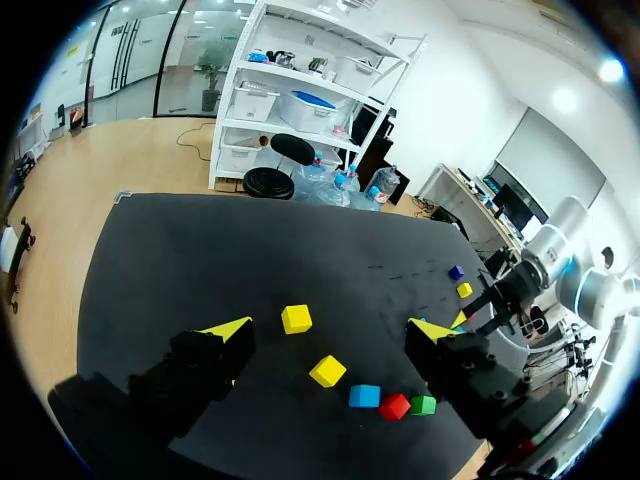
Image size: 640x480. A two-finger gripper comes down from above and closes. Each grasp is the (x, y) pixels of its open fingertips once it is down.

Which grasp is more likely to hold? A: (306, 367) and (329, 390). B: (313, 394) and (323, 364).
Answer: A

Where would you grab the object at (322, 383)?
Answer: [[310, 359], [339, 385]]

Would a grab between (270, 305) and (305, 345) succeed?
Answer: Yes

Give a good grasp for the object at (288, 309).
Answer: [[269, 324], [317, 319]]

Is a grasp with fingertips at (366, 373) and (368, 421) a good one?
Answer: Yes

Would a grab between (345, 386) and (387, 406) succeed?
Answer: No

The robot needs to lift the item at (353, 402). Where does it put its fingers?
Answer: [[338, 410], [379, 384]]

